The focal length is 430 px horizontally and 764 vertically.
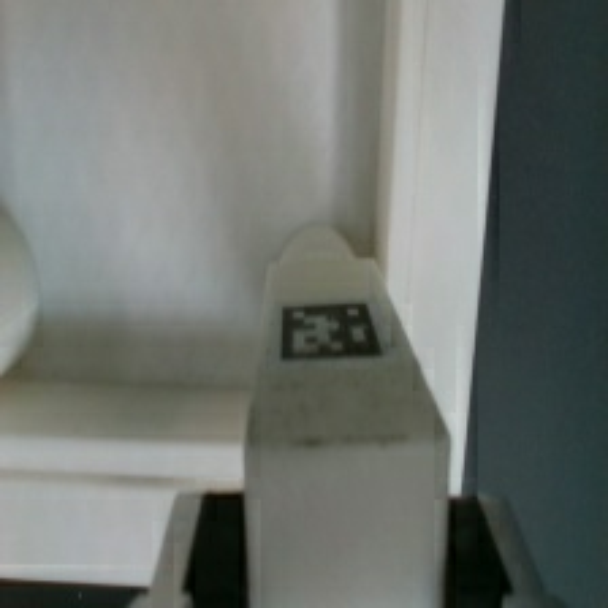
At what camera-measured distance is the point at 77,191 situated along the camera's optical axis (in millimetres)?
145

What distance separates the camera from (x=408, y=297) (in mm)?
126

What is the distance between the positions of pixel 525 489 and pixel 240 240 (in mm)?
122

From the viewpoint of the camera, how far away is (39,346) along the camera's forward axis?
153 mm

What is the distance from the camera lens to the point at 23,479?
0.443ft

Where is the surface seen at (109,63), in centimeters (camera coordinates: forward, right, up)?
(14.0, -6.4, 4.3)

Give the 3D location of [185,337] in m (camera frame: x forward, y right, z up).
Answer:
(0.153, -0.044, -0.008)

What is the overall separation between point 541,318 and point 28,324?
18.3cm

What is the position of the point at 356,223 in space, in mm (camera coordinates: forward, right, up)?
(148, 17, 15)

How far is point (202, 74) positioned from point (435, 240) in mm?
80

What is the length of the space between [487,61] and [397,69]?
0.078ft

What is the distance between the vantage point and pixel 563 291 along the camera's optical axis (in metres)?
0.155

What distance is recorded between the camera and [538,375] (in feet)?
0.526

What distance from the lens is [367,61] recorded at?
0.140m

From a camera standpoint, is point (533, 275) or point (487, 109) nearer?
point (487, 109)

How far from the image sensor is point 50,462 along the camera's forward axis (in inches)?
5.29

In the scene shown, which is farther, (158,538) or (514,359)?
(514,359)

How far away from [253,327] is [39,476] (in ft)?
0.236

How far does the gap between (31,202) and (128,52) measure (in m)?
0.045

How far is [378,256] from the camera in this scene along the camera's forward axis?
0.456 ft
